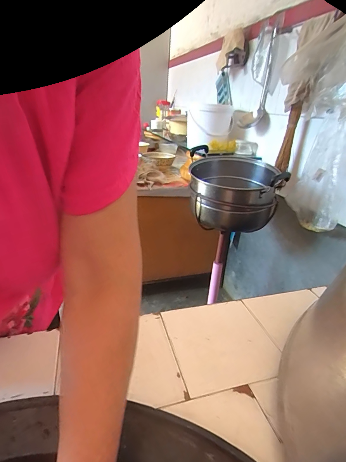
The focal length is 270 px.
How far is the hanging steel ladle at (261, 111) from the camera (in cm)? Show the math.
Edges: (277, 29), (239, 127)
Physical size ≈ 44.8 cm
Size in pixels = sqrt((277 - 239)^2 + (127 - 29)^2) = 105 px
Depth = focal length * physical size / size in pixels = 270 * 44.8 / 105 = 115.2 cm
